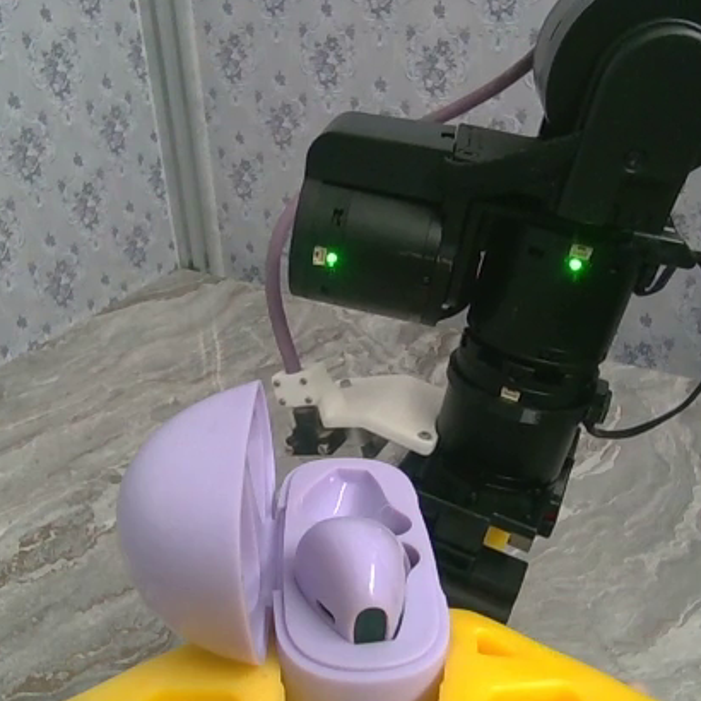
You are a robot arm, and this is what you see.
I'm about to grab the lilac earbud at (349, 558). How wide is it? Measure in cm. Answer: 1.3cm
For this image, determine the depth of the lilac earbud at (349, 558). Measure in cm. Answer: 7.6cm
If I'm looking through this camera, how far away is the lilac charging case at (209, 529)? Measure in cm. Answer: 7.1cm
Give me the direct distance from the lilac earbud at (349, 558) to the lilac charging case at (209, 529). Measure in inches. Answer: 0.6in
